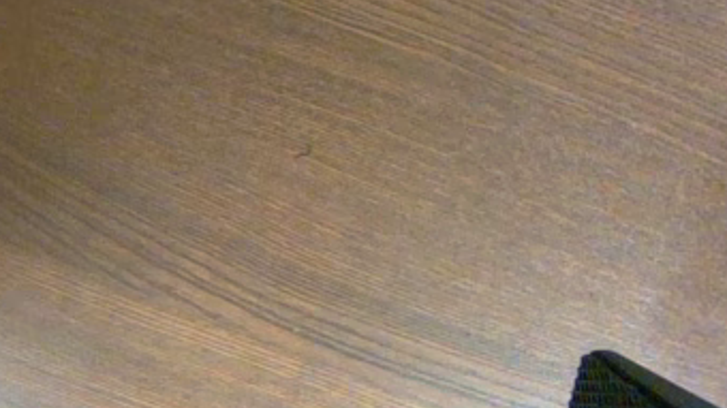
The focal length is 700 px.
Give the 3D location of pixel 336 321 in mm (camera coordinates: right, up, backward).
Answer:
(-16, -62, -380)

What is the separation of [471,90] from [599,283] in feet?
0.40

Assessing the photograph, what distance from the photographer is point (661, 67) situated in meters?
0.39

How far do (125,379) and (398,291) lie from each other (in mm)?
154

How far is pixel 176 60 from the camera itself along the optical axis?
35.3 centimetres

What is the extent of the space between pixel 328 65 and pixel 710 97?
0.20 meters

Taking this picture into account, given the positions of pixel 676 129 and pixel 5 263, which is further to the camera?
pixel 676 129

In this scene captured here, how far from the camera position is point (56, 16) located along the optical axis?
1.121 feet

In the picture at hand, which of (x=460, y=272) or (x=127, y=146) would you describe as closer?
(x=127, y=146)

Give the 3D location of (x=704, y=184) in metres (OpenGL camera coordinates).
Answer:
(0.178, 0.012, -0.400)

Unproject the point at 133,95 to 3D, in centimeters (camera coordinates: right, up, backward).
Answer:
(-12.2, 5.8, -35.2)

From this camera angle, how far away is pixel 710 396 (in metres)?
0.41

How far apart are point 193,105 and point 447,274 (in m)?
0.16

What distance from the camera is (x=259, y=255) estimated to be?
1.214 ft

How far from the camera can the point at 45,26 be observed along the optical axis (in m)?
0.34

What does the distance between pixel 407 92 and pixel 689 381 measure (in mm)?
216

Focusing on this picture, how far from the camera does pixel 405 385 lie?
0.39 meters

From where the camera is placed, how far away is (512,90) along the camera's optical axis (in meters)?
0.38

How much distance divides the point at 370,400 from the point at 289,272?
8.2 cm

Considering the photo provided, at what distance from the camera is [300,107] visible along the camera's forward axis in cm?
36.5

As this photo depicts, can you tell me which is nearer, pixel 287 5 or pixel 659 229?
pixel 287 5
